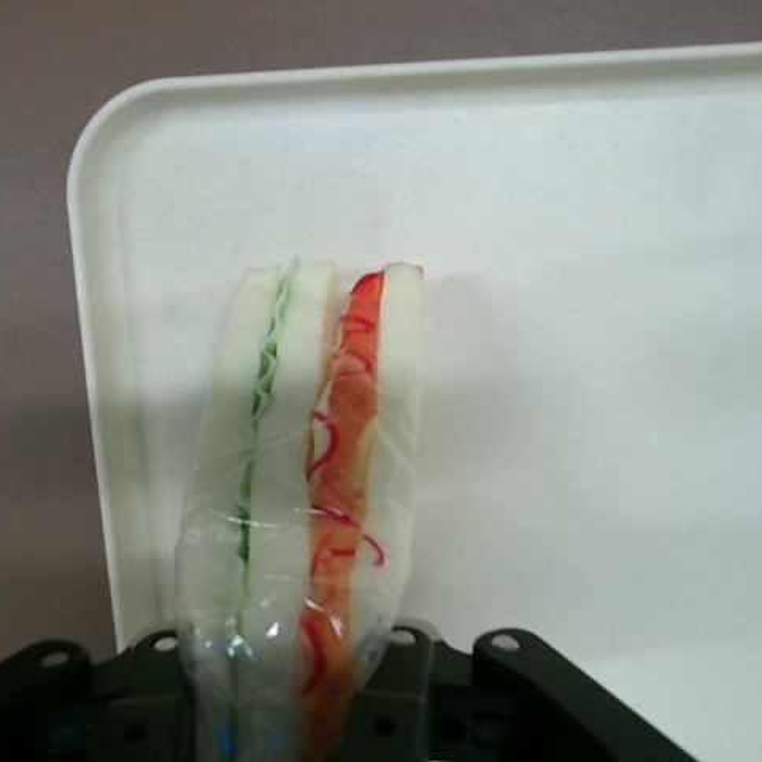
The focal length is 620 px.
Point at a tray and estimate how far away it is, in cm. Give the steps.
Position in the image: (638, 229)
Endpoints: (470, 62), (470, 642)
Size in the image = 642 − 62 = 580 px
True size ≈ 18.7 cm
Distance = focal length × true size / size in the image = 620 × 18.7 / 580 = 20.0 cm
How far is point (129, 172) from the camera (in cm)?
19.4
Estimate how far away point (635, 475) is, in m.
0.201
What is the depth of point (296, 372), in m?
0.161
